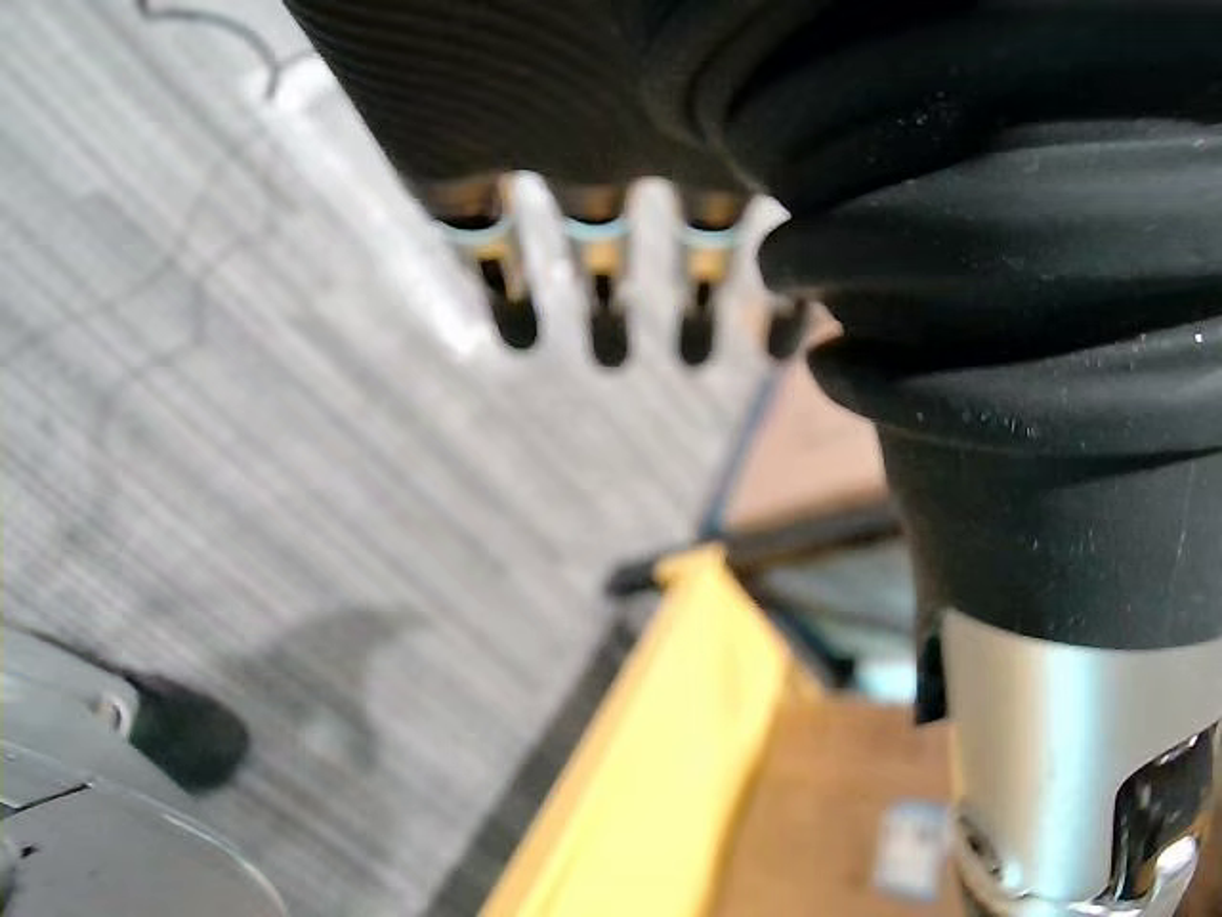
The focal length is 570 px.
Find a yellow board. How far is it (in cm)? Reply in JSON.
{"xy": [631, 831], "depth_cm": 45.9}
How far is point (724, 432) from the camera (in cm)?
102.2
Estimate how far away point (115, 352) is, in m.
0.489
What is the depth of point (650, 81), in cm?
6.6
